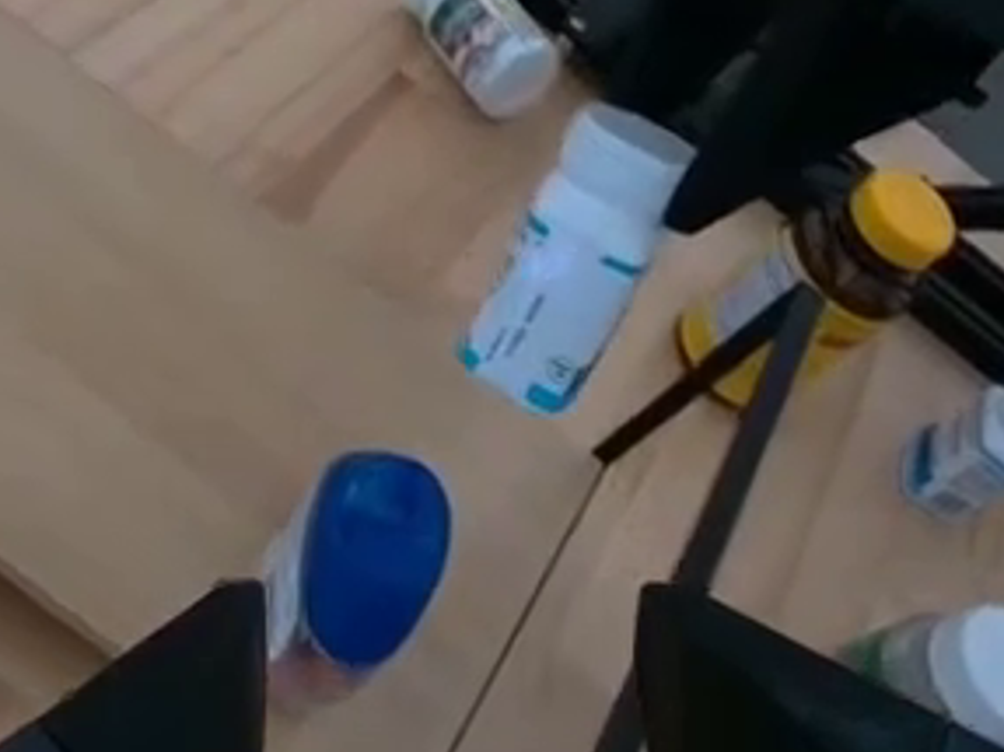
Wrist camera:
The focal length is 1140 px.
To pick up the blue lid, how wide is it across? Round it. Reply in plain English.
=> In reality, the blue lid is 4cm wide.
